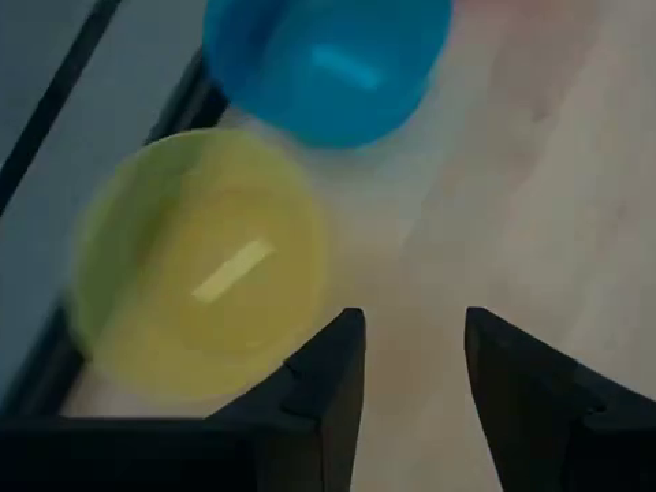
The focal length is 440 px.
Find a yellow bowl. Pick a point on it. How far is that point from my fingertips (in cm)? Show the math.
Where the fingertips would meet: pixel (421, 328), depth ≈ 11.0 cm
Yellow bowl: pixel (202, 252), depth ≈ 22.4 cm
Forward = object depth − fingertip depth = 22.4 − 11.0 = 11.4 cm
Right of the fingertips ≈ -10.0 cm
Down from the fingertips ≈ -1.8 cm
Total distance = √(forward² + right² + down²) = √(11.4² + (-10.0)² + (-1.8)²) = 15.3 cm
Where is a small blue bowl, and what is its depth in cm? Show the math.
Position in the image: (320, 63)
Edges: (211, 73), (428, 73)
Apparent size = 428 − 211 = 217 px
Actual size ≈ 10.6 cm
Depth = focal length × actual size / apparent size = 440 × 10.6 / 217 = 21.5 cm
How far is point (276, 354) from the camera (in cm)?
21.2
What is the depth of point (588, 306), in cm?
20.0
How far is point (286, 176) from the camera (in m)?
0.203
